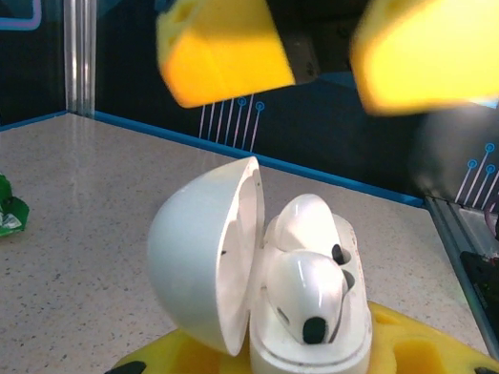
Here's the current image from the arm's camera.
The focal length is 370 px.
Q: Tell me the distance between the charging case at (211, 252) and the earbud at (306, 284). Give it in mm.
A: 15 mm
Q: Jaw opening for the earbud at (306, 284)? Give it in mm.
A: 13 mm
Q: Please tell me the depth of the charging case as seen from the camera. Give it in mm.
A: 55 mm
